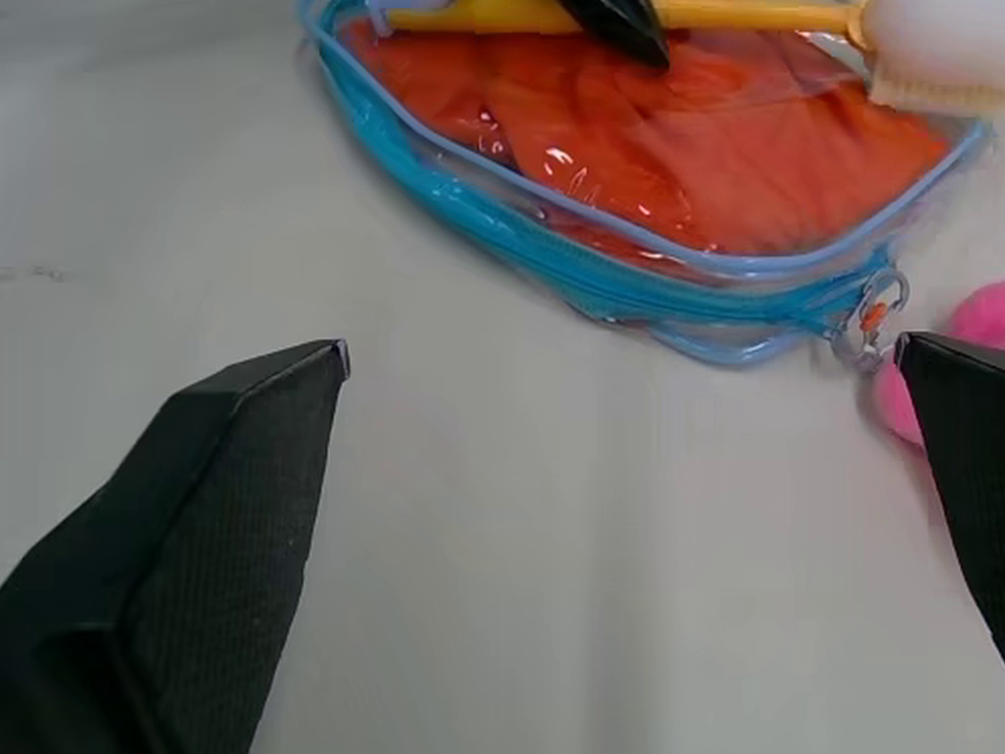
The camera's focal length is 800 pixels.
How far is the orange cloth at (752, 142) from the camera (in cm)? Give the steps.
Actual size ≈ 18.3 cm
Edges: (443, 134), (946, 148)
Size in the image = √((946 − 443)² + (148 − 134)²) = 503 px
Depth = focal length × actual size / size in the image = 800 × 18.3 / 503 = 29.1 cm
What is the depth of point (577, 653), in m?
0.19
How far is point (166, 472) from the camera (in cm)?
6.5
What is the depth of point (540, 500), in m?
0.22
